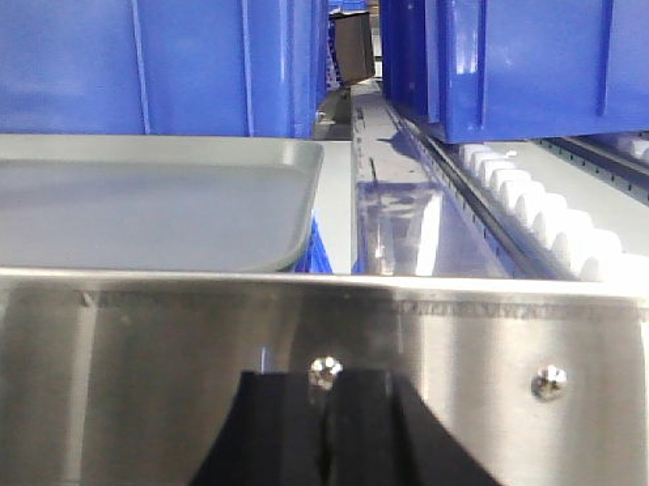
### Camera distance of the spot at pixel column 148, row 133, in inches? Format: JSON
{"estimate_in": 16.3}

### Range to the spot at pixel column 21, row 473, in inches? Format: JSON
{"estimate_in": 5.4}

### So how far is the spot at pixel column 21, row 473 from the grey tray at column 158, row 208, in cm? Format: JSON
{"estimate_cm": 18.9}

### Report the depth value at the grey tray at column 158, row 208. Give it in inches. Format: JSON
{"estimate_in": 12.4}

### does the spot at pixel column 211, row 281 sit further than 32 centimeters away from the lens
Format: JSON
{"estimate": false}

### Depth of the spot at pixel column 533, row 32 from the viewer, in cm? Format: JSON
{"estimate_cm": 51.6}

